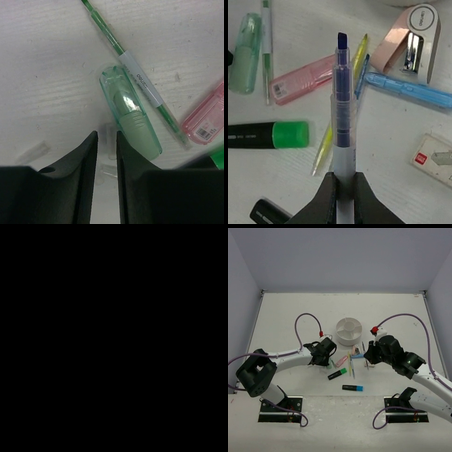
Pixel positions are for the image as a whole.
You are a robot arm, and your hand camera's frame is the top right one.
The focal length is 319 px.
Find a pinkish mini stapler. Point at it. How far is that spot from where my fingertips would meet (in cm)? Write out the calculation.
Where the fingertips would meet: at (347, 171), depth ≈ 14.9 cm
Pinkish mini stapler: at (412, 43), depth ≈ 27.1 cm
Ahead = object depth − fingertip depth = 27.1 − 14.9 = 12.2 cm
Right of the fingertips ≈ 5.5 cm
Down from the fingertips ≈ -9.4 cm
Total distance = √(ahead² + right² + down²) = √(12.2² + 5.5² + (-9.4)²) = 16.4 cm
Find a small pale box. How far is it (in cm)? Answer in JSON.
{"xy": [447, 164], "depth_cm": 26.8}
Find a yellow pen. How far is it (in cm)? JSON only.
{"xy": [324, 145], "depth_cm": 31.3}
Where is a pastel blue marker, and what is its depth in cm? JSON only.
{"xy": [412, 91], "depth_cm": 27.1}
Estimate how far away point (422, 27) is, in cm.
26.5
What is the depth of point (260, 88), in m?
0.34
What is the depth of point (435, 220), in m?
0.28
